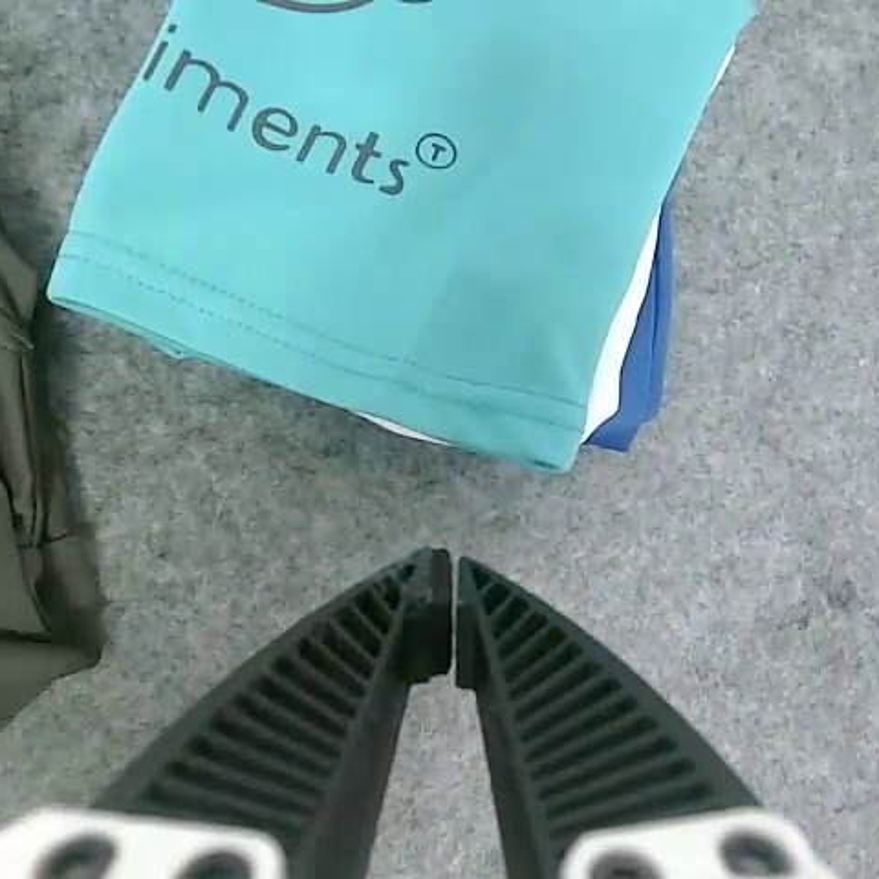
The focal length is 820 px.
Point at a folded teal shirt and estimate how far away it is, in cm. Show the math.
Position in the image: (436, 220)
Edge pixels: (120, 109), (672, 240)
Span in pixels = √((672 - 120)² + (240 - 109)²) = 567 px
Actual span ≈ 16.9 cm
Distance = focal length × actual span / span in pixels = 820 × 16.9 / 567 = 24.4 cm
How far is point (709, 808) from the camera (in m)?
0.083
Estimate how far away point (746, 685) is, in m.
0.300
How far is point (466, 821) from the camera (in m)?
0.266
